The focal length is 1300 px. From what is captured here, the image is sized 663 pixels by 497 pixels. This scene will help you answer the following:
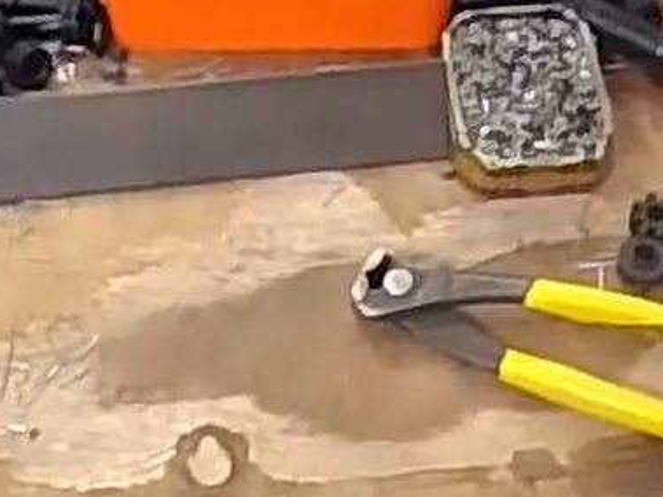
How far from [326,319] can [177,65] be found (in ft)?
0.483

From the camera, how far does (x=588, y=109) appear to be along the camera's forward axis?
0.496m

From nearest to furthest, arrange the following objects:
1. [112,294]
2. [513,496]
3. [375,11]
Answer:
[513,496] → [112,294] → [375,11]

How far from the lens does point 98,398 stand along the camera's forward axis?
0.448 m

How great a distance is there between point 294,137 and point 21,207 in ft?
0.347

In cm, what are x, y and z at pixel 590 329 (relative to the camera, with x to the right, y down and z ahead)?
(9.1, 2.9, 44.9)

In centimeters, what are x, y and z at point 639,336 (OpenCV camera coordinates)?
(10.8, 3.1, 44.7)

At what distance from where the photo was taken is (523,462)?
42.1 cm

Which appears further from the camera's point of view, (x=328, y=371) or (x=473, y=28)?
(x=473, y=28)

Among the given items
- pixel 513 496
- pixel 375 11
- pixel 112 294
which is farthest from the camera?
pixel 375 11

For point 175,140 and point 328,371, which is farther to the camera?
point 175,140

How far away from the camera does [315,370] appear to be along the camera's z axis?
451 millimetres

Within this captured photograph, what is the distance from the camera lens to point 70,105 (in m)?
0.505

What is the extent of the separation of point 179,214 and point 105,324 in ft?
0.178

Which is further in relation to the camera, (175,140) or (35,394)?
(175,140)

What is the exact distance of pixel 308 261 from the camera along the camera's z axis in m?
0.478

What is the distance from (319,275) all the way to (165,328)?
0.057 metres

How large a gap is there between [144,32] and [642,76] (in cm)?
20.5

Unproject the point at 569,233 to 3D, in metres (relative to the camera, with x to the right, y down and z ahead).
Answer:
(0.089, -0.006, 0.479)

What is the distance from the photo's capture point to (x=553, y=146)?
488 millimetres

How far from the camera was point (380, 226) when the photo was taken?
1.590 feet

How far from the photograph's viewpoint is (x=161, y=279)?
18.80 inches
